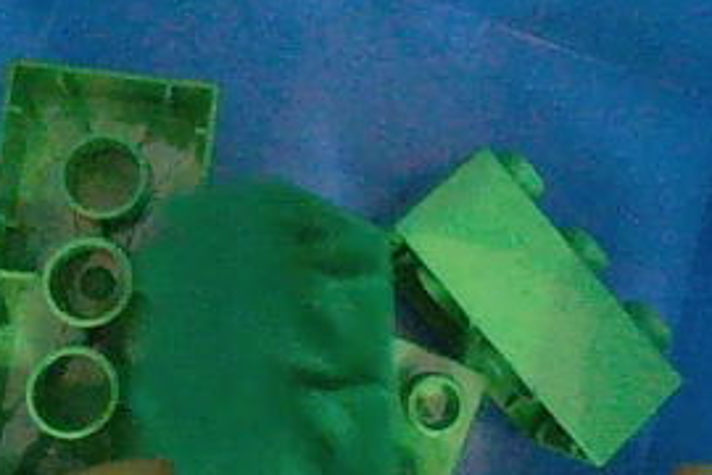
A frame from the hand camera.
[request] How far is the green brick seen at [93, 143] from me, looking through this camera in centimetres? Roughly is fine. Just the number.
[reply] 15
[request] What would you say the width of the green lego seen at [573, 365] is in centimetres? Roughly is fine. Just the number.
[reply] 3
[request] Let me know the length of the green lego seen at [573, 365]. (Unit: centimetres) Roughly is fine. Just the number.
[reply] 5
